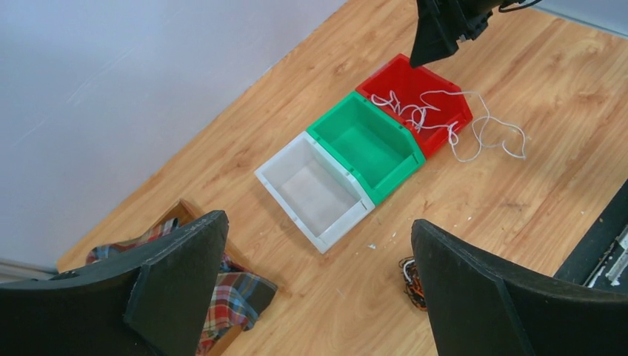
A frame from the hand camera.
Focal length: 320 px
| the plaid cloth near 243,296 side-to-side offset (millimeters; count right as positive) | -109 |
